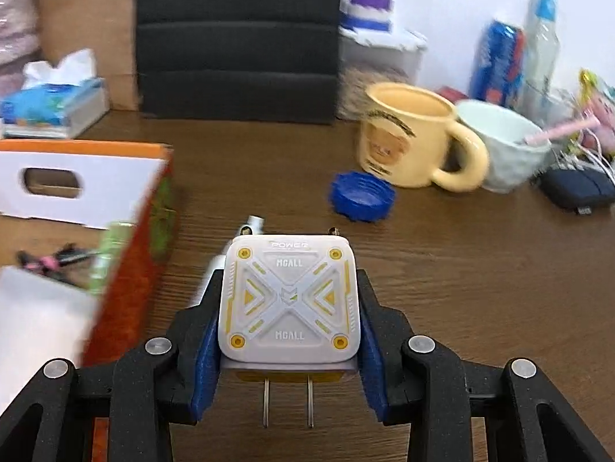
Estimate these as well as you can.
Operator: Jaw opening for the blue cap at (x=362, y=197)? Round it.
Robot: Around 5 cm across.
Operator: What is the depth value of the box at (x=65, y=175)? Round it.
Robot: About 25 cm from the camera.
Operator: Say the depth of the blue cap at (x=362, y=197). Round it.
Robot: 29 cm, roughly.
